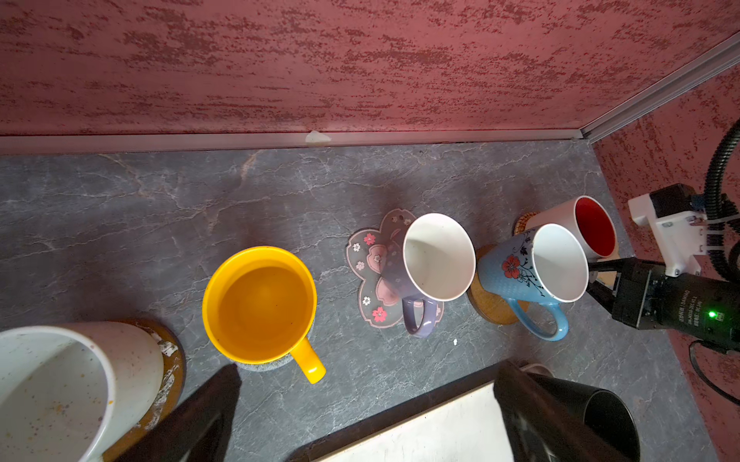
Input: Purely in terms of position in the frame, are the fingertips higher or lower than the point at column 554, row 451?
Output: higher
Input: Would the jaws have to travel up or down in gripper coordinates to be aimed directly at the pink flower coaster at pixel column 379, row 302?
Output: down
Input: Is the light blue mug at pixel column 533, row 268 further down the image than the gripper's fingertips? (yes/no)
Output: no
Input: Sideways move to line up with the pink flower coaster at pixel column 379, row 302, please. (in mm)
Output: right 15 millimetres
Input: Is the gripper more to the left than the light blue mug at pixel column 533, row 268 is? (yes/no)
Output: yes
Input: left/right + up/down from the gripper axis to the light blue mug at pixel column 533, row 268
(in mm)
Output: right 176 millimetres and down 71 millimetres
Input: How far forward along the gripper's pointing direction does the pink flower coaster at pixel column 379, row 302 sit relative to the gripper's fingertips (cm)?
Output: 19.3 centimetres
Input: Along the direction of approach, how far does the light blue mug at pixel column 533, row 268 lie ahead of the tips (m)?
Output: 0.165 metres
